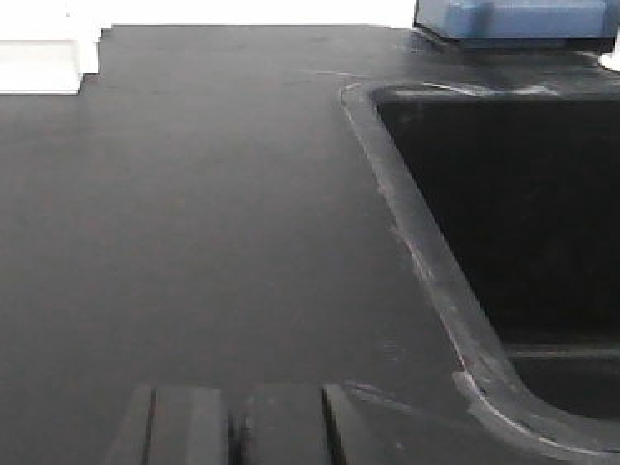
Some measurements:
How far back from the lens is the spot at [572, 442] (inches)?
It's roughly 13.9 inches from the lens.

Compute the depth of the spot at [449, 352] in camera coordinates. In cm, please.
Somewhere near 40.0 centimeters.

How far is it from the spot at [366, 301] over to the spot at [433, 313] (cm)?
Around 3.4 centimeters.

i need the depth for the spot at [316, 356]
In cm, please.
38.9 centimeters, roughly.

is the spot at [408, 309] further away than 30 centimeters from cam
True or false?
True.

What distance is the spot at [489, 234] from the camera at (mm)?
About 773 millimeters from the camera.

